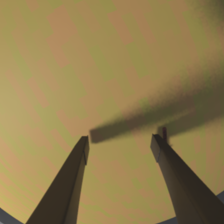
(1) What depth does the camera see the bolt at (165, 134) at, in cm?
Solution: 12.1 centimetres
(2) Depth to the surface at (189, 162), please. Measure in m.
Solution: 0.149 metres
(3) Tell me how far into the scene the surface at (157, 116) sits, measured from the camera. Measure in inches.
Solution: 4.7 inches
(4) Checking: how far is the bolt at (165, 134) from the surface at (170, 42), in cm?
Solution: 8.0 centimetres
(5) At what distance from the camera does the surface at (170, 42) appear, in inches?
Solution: 3.7 inches
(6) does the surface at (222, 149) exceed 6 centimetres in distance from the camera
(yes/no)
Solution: Yes
